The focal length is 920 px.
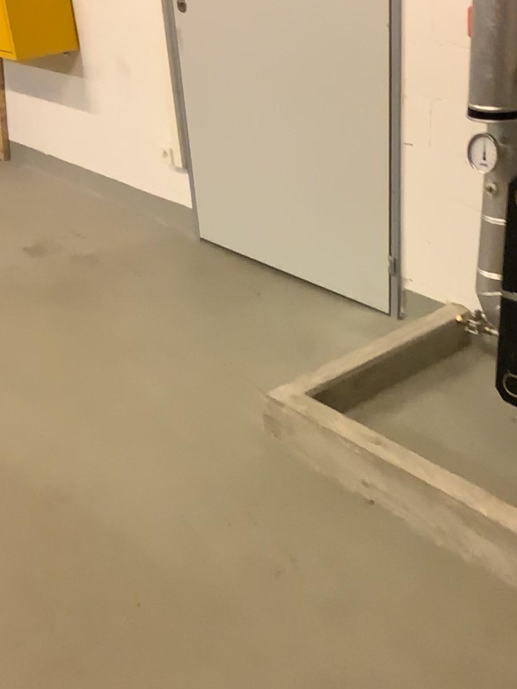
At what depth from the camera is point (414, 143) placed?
2820 millimetres

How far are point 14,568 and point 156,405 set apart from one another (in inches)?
29.4

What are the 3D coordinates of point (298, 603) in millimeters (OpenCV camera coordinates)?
(87, 564, 1979)

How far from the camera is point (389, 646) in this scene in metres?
1.84

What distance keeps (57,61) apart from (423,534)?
122 inches

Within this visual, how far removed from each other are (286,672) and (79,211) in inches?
119

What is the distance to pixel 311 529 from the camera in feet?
7.22

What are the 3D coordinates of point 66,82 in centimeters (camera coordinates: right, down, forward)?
(-92, -126, 456)

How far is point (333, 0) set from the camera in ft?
9.53

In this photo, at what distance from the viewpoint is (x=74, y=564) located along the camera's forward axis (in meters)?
2.16

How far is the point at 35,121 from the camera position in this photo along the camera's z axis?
4980mm

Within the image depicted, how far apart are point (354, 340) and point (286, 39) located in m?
1.05

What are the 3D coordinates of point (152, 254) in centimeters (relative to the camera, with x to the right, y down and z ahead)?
(-44, -37, 387)

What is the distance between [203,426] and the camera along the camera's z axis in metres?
2.64

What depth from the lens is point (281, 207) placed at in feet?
11.4

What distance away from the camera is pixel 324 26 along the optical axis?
9.76 feet

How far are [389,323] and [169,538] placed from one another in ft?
4.05

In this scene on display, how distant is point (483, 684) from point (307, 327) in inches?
63.2
